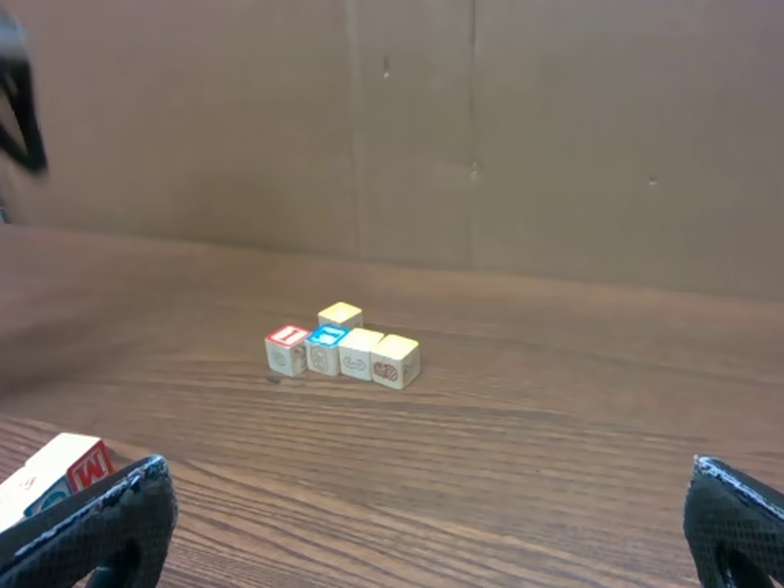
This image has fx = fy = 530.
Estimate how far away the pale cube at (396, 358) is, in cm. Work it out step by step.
True size ≈ 4.3 cm
Edge pixels: (388, 386), (403, 336)
Size in pixels = √((403 − 388)² + (386 − 336)²) = 52 px
Depth = focal length × true size ÷ size in pixels = 530 × 4.3 ÷ 52 = 43.8 cm
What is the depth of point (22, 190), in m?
0.889
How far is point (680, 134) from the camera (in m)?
0.519
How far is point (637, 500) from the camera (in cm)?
32.3
